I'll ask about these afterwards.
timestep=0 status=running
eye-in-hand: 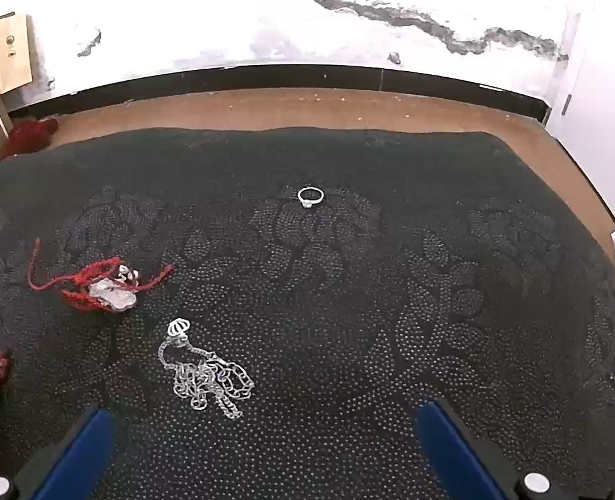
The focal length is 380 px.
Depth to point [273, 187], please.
approximately 29.0cm
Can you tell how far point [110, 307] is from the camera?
approximately 20.1cm
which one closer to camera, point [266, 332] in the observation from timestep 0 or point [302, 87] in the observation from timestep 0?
point [266, 332] in the observation from timestep 0
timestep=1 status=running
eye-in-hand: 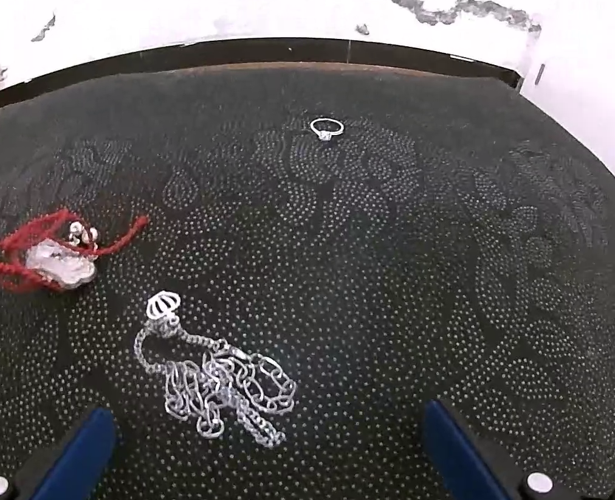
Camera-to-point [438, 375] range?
approximately 12.1cm
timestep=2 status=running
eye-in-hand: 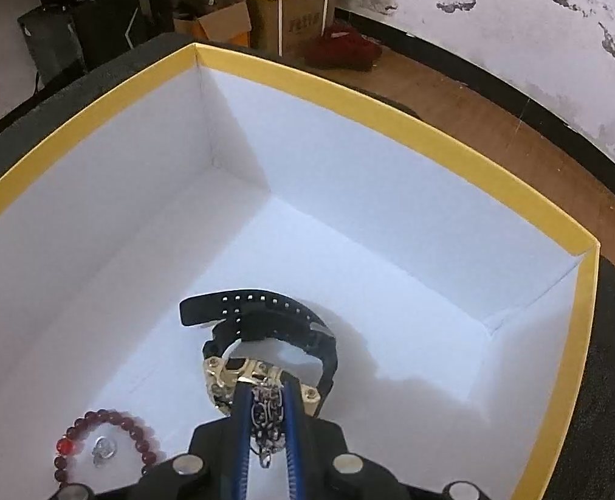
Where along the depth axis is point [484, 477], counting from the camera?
approximately 11.7cm
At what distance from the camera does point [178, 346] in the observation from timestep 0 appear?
approximately 19.5cm
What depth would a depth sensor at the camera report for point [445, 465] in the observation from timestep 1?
approximately 8.7cm
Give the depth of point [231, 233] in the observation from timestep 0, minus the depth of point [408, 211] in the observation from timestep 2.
5.8cm
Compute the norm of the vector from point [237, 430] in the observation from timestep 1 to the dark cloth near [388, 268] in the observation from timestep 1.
approximately 8.6cm
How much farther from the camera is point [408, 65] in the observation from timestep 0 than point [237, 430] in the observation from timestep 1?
125.4cm
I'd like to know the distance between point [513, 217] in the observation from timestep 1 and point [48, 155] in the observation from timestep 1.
approximately 27.5cm
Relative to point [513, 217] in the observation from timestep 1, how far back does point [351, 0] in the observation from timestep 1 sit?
approximately 99.1cm
